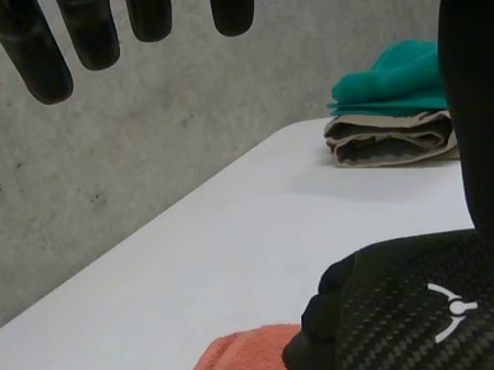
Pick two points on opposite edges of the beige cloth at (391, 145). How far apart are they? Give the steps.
True span ≈ 5.9 cm
Endpoints: (390, 117), (392, 165)
Span in the image = √((392 − 390)² + (165 − 117)²) = 48 px
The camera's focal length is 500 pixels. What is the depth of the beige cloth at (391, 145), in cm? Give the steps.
Distance = focal length × true span ÷ span in the image = 500 × 5.9 ÷ 48 = 61.5 cm
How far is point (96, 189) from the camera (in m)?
0.722
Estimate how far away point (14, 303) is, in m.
0.643
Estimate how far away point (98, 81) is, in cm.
72.4
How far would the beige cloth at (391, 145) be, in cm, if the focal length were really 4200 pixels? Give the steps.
Distance = focal length × true span ÷ span in the image = 4200 × 5.9 ÷ 48 = 516.2 cm
